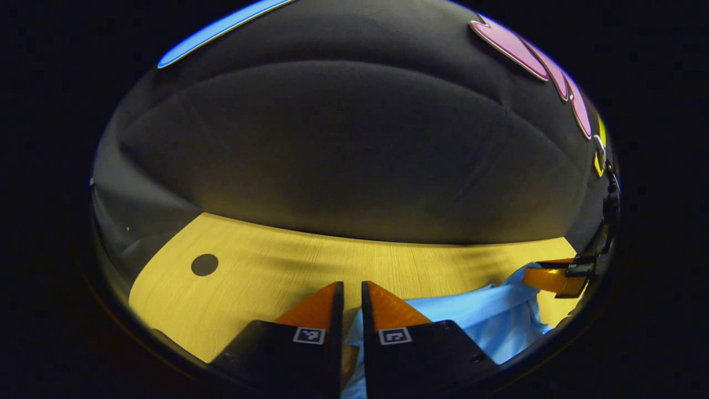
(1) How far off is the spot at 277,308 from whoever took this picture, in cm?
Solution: The camera is 16.8 centimetres from the spot at 277,308.
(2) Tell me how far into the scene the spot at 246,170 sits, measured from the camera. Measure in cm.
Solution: 18.7 centimetres, roughly.
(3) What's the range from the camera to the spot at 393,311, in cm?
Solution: That's 8.6 centimetres.
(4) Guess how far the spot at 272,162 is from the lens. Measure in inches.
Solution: The depth is 6.9 inches.
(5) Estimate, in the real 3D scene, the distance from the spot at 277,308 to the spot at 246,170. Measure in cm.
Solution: Just about 19.8 centimetres.
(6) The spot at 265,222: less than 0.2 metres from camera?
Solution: No.
